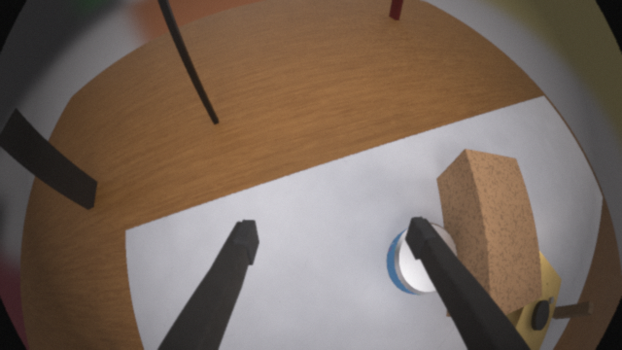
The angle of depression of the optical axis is 62°.
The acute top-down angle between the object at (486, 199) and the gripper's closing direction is 85°.
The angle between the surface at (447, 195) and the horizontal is 90°.
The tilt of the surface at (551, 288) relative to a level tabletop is 0°.
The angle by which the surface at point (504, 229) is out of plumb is 90°.
